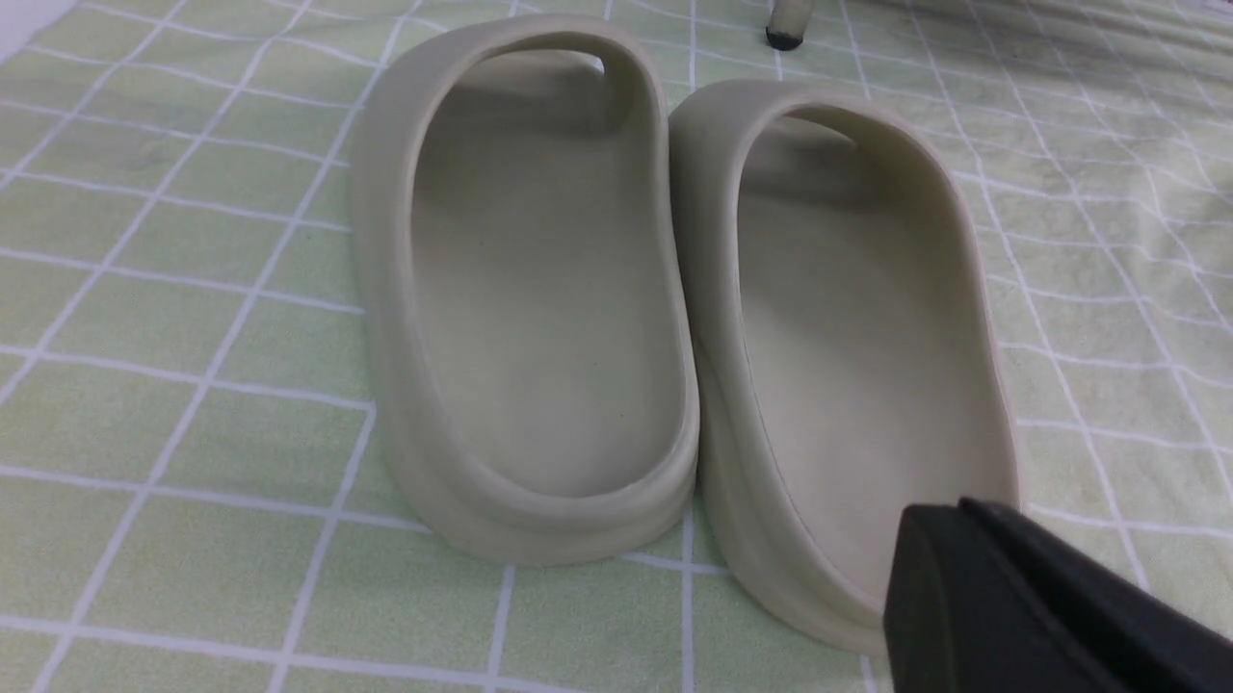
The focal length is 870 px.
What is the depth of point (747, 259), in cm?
31.1
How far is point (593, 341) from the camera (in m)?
0.267
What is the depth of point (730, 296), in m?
0.257
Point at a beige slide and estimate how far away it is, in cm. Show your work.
Pixel: (858, 417)
Endpoints: (820, 88), (876, 654)
Span in pixels = √((876 - 820)² + (654 - 88)²) = 569 px
Physical span ≈ 16.8 cm
Depth = focal length × physical span / span in pixels = 870 × 16.8 / 569 = 25.7 cm
